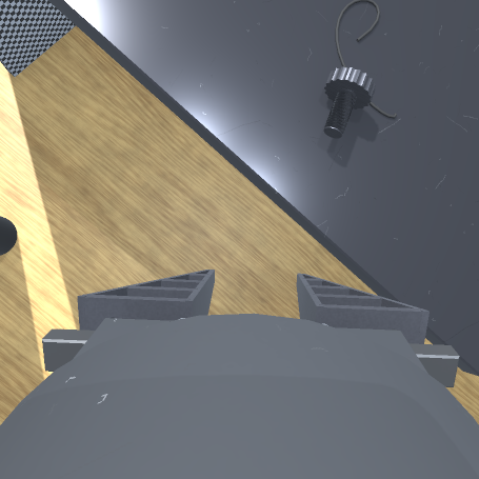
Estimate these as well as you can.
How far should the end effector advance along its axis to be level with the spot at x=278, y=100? 282 millimeters
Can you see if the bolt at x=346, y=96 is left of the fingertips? No
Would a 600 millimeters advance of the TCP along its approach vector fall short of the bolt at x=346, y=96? No
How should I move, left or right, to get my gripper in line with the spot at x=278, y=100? Right
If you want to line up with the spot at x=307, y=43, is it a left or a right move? Right
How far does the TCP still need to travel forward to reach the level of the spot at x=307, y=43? 313 millimeters
